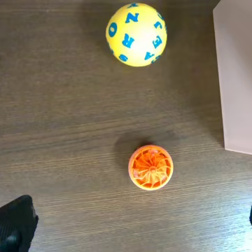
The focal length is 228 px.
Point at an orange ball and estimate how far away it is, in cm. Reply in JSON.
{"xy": [151, 167], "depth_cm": 25.7}
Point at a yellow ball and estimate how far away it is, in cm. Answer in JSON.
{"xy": [136, 34], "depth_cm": 22.5}
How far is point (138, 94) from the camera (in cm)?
28.6
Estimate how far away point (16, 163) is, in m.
0.27
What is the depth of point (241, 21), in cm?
23.7
